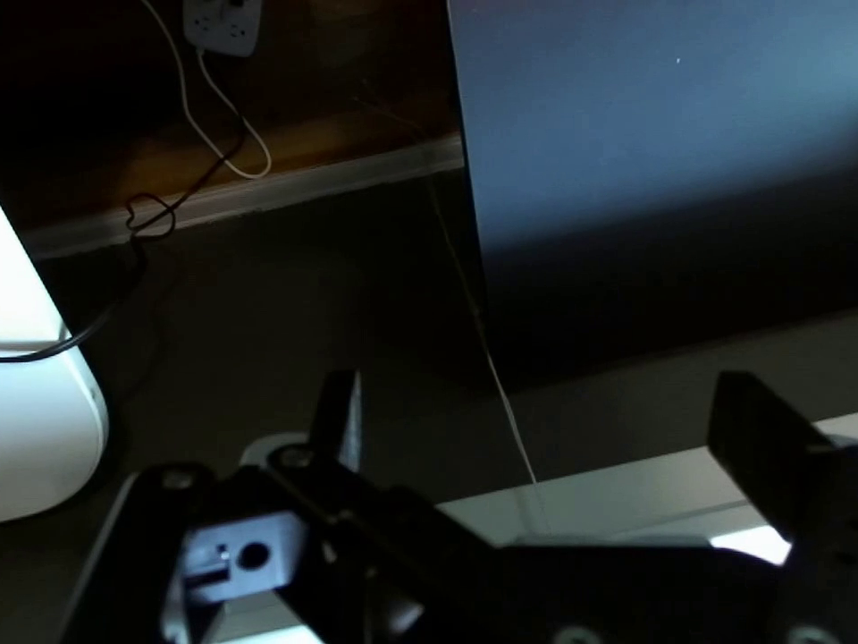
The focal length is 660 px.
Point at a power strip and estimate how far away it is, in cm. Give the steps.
Pixel: (218, 37)
Endpoints: (184, 28), (258, 28)
Size in the image = 258 − 184 = 74 px
Real size ≈ 10.1 cm
Distance from the camera = focal length × real size ÷ size in the image = 660 × 10.1 ÷ 74 = 90.1 cm
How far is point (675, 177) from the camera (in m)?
0.425
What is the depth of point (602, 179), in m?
0.419
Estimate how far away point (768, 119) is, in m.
0.412
